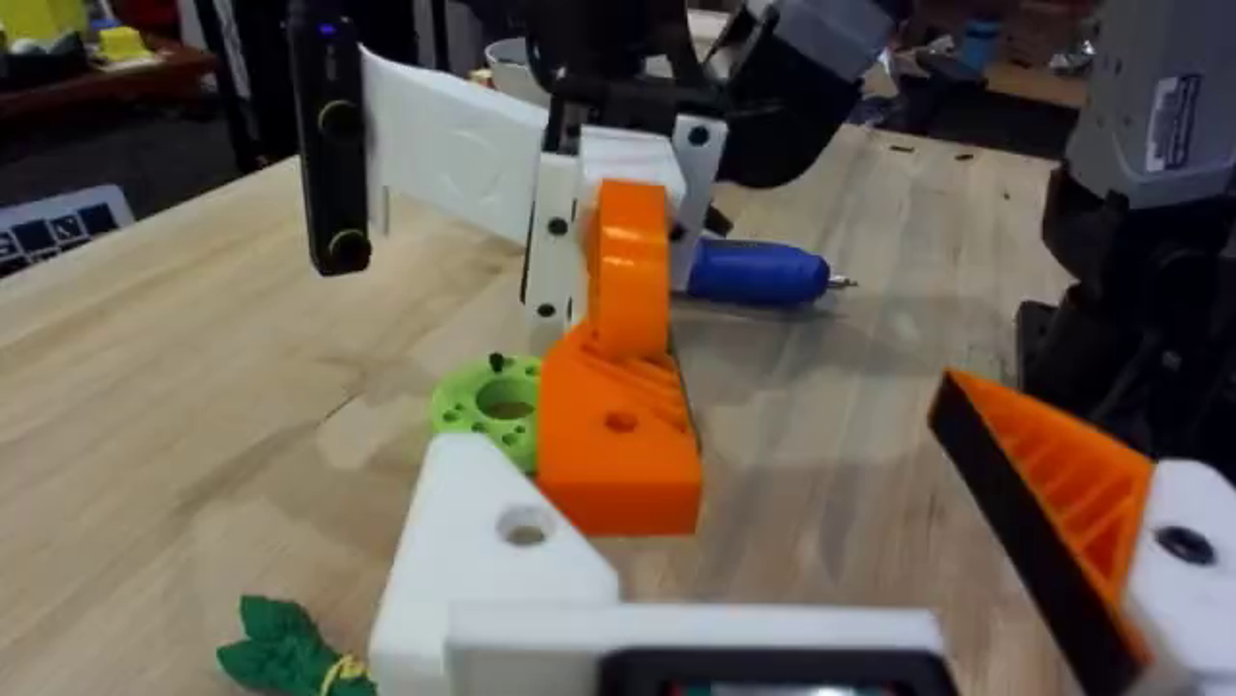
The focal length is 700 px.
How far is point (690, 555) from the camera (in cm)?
35.1
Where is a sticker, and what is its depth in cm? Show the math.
Pixel: (1169, 134)
Edges: (1164, 171), (1179, 76)
Size in the image = √((1179 − 1164)² + (171 − 76)²) = 96 px
True size ≈ 4.3 cm
Depth = focal length × true size / size in the image = 700 × 4.3 / 96 = 31.4 cm
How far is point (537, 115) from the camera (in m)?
0.286
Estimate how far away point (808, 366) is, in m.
0.483
